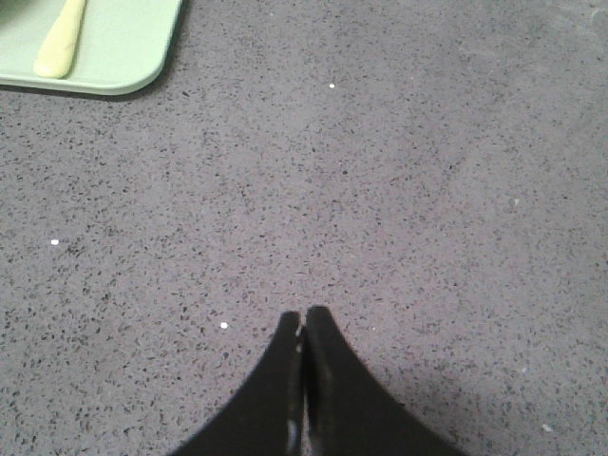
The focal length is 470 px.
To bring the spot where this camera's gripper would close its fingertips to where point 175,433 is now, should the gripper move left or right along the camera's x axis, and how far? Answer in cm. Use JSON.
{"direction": "left", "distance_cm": 6.1}

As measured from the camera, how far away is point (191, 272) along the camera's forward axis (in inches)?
10.15

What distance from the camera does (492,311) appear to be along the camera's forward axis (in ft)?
0.86

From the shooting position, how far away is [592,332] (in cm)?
26.1

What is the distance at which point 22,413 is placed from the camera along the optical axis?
0.21 metres

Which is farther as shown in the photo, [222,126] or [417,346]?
[222,126]

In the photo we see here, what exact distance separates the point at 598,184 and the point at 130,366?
31.2 centimetres

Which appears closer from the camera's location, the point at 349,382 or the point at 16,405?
the point at 349,382

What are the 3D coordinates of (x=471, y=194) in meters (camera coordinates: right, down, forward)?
(0.111, -0.015, 0.304)

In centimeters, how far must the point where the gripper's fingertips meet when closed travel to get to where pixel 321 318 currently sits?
1.3

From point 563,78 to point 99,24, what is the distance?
0.36m

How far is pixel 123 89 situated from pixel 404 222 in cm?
20.3

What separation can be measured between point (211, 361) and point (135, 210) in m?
0.10

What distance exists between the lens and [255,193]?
289 mm

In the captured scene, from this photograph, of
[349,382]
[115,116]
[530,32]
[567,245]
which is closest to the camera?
[349,382]

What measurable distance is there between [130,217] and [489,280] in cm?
21.1

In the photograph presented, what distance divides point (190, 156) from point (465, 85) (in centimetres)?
21.5

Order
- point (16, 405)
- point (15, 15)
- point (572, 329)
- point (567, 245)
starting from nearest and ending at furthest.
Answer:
point (16, 405)
point (572, 329)
point (567, 245)
point (15, 15)

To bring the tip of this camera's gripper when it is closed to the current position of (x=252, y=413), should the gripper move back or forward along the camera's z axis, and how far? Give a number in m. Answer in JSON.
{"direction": "back", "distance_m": 0.045}

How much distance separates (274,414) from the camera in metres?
0.07

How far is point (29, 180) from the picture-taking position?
27.8 cm

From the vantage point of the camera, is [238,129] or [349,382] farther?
[238,129]

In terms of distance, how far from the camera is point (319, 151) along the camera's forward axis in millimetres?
312

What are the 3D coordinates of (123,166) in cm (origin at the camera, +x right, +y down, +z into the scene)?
(-11.0, -3.1, 29.0)

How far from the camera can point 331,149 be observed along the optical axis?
1.029 ft

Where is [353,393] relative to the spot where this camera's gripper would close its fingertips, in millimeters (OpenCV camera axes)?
(6, -3, -41)

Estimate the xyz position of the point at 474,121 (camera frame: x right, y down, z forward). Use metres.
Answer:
(0.125, -0.069, 0.340)
